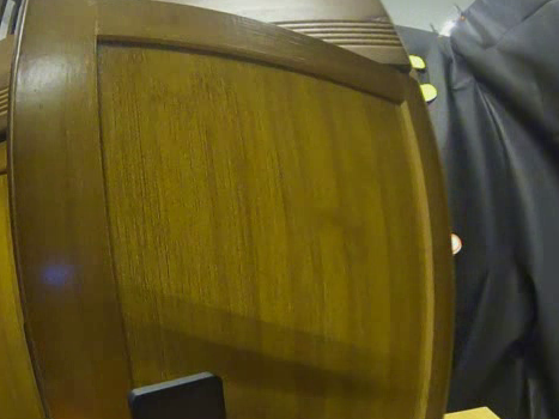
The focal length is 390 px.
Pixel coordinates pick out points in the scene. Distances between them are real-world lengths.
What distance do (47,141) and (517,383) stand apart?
1.195 metres

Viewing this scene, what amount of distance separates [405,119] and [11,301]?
36.6cm

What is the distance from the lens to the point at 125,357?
132mm

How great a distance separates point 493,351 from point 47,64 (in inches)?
48.40

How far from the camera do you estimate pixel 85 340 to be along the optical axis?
125mm

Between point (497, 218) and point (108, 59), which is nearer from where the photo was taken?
point (108, 59)

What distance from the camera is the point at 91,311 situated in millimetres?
129

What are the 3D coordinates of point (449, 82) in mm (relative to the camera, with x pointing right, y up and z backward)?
(616, 546, -1227)

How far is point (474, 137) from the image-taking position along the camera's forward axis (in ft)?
3.733

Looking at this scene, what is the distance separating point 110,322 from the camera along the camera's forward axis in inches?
5.23

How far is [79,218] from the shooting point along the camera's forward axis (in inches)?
5.32

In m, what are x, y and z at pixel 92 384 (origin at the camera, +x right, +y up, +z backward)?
(-0.071, -0.075, -0.121)

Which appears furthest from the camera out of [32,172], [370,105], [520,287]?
[520,287]

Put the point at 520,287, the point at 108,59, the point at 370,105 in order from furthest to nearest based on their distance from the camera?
1. the point at 520,287
2. the point at 370,105
3. the point at 108,59

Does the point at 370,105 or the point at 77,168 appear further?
the point at 370,105

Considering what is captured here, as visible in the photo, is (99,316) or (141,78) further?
(141,78)

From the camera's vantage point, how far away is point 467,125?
116.4 centimetres

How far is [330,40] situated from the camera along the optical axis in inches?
11.77

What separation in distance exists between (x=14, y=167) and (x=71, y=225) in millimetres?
36

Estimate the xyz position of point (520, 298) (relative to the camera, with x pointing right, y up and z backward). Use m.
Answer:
(0.683, -0.221, -0.904)

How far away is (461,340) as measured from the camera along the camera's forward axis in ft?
3.356

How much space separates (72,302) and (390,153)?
22.3 cm

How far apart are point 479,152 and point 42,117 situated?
1.244 metres
